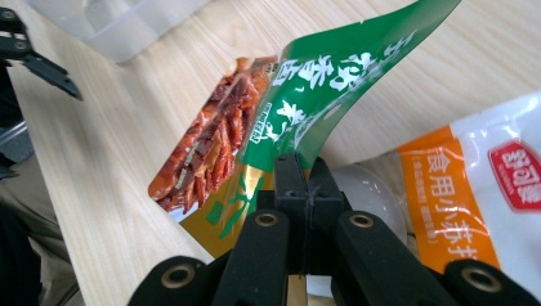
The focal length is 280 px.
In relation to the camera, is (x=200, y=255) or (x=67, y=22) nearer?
(x=200, y=255)

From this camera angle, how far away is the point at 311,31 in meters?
0.281

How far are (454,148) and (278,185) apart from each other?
0.469ft

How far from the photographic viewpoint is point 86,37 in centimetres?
25.8

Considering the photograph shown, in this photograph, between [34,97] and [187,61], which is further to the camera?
[34,97]

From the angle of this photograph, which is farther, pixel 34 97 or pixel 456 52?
pixel 34 97

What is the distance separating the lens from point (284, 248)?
0.061 meters

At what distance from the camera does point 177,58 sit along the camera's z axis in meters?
0.299

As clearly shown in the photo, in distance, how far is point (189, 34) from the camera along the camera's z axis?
12.09 inches

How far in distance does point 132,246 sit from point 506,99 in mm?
335

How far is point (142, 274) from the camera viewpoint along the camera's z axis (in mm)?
230

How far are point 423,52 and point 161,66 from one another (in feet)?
0.850

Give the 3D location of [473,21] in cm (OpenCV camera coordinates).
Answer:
(18.4, -12.0, 25.3)

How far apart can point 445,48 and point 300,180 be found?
240 mm

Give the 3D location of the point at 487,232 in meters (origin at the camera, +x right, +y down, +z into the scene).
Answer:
(0.118, 0.043, 0.152)

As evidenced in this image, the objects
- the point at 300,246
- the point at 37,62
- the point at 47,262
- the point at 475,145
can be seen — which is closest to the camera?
the point at 300,246

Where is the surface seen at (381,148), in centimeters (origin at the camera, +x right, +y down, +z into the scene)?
(9.1, -0.4, 23.0)

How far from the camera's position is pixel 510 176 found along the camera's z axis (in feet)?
0.513

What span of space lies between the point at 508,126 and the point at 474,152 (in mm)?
23

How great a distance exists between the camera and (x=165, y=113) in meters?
0.278

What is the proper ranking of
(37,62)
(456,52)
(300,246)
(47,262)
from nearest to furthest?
(300,246), (37,62), (456,52), (47,262)

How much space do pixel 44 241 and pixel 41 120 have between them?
6.41 inches

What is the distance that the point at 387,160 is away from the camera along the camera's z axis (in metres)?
0.179
